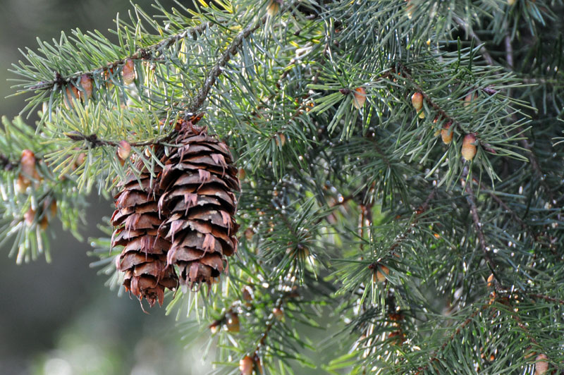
The physical width of the hanging pine cone at 199,206 comes out to 3.5 cm.
The overall length of the hanging pine cone at 199,206 works out to 7.0 cm.
The z-distance from the camera to the hanging pine cone at 199,206 is 32.4 cm.
